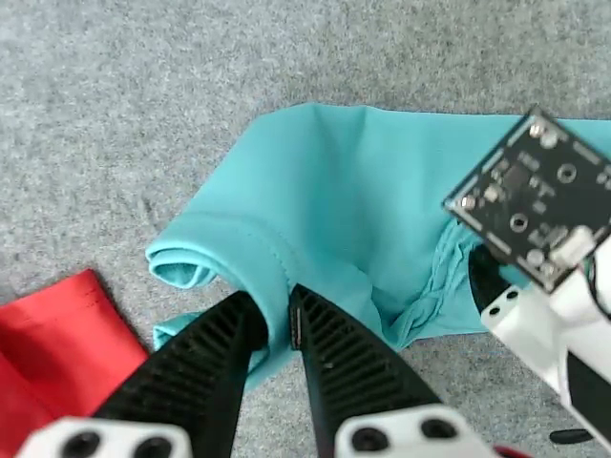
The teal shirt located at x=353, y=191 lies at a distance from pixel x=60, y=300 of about 164 mm.
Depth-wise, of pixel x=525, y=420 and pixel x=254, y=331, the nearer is pixel x=254, y=331.
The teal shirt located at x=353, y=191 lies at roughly 224 mm from the camera.
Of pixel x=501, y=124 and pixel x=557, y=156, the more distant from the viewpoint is pixel x=501, y=124.
